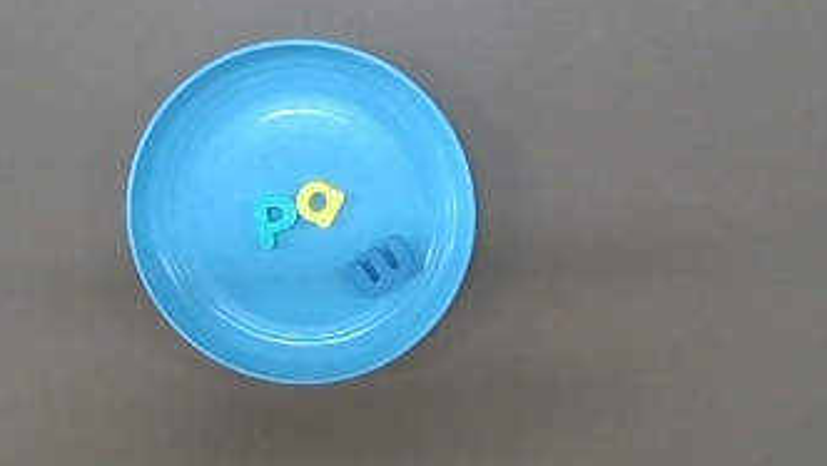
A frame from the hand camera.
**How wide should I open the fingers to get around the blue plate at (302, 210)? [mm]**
about 196 mm

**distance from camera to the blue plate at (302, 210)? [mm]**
about 561 mm

